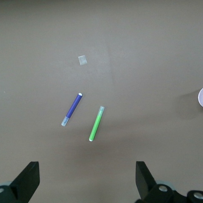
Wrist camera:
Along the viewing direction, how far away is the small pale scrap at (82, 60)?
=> 0.561 m
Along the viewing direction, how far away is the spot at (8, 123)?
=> 0.582 m
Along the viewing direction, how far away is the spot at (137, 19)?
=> 0.548 m
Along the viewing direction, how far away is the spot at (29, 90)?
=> 0.570 m
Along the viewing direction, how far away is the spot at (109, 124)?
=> 0.584 m
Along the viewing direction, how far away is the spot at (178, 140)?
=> 0.592 m
